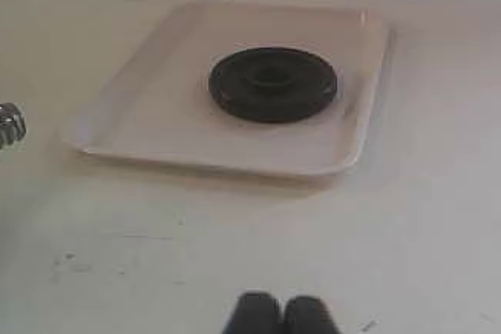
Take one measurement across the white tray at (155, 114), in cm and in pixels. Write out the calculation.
True size ≈ 19.7 cm
Opposite edges: (119, 72), (372, 99)
Size in pixels = √((372 − 119)² + (99 − 72)²) = 254 px
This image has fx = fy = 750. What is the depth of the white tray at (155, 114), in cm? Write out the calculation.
Depth = focal length × true size / size in pixels = 750 × 19.7 / 254 = 58.2 cm
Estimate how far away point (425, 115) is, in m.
0.528
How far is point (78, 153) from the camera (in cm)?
49.8
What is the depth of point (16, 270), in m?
0.404
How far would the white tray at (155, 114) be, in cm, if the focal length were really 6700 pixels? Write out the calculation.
Depth = focal length × true size / size in pixels = 6700 × 19.7 / 254 = 519.6 cm
